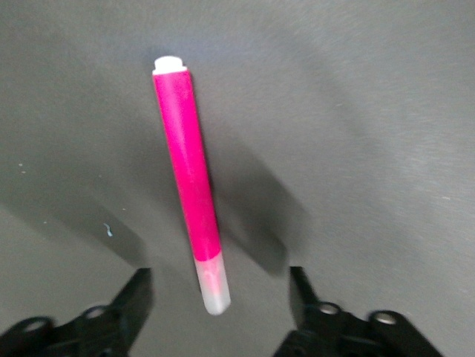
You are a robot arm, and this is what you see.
[request] Is the pink marker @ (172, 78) located on the left relative to the gripper in this image?
A: Yes
B: No
[reply] A: Yes
[request] Where along the depth axis is the pink marker, counting from the camera?
A: 12 centimeters
B: 26 centimeters
[reply] A: 12 centimeters
